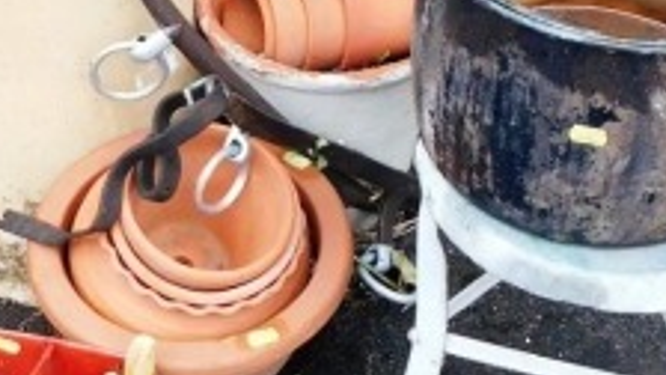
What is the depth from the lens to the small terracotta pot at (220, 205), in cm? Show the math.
Edges: (166, 277), (288, 167)
Actual span parallel to the image plane ≈ 23.5 cm
Apparent span = √((288 - 166)² + (277 - 167)²) = 164 px
Focal length ≈ 1740 px
Distance = focal length × actual span / apparent span = 1740 × 23.5 / 164 = 249.3 cm
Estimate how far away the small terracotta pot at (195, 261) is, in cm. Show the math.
Edges: (69, 267), (310, 263)
Actual span parallel to the image plane ≈ 32.7 cm
Apparent span = √((310 - 69)² + (267 - 263)²) = 241 px
Distance = focal length × actual span / apparent span = 1740 × 32.7 / 241 = 236.1 cm
